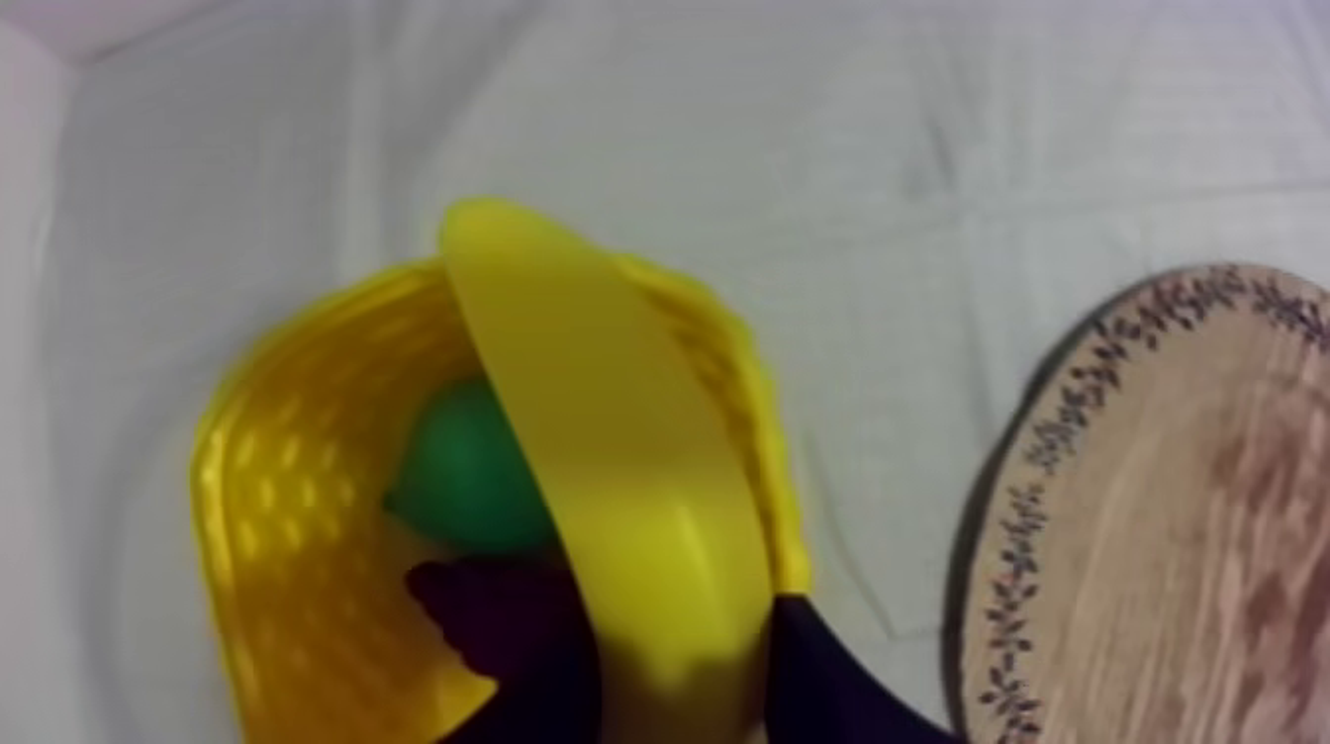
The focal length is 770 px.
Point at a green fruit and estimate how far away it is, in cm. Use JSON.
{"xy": [464, 497], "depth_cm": 26.2}
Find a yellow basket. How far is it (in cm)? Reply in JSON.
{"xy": [349, 675], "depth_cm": 25.4}
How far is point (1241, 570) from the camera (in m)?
0.285
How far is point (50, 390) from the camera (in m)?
0.346
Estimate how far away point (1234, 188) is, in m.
0.304
